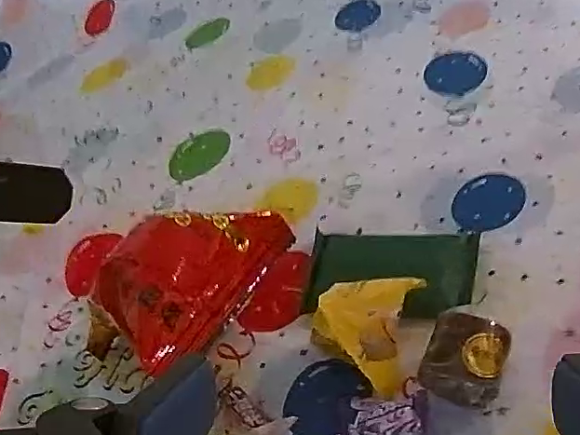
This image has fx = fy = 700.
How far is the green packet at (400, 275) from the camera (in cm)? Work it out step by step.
Real size ≈ 8.2 cm
Endpoints: (309, 274), (475, 276)
Size in the image = sqrt((475 - 309)^2 + (276 - 274)^2) = 166 px
Depth = focal length * real size / size in the image = 700 * 8.2 / 166 = 34.6 cm
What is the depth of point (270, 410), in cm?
30.0
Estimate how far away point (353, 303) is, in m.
0.28
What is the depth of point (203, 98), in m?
0.50
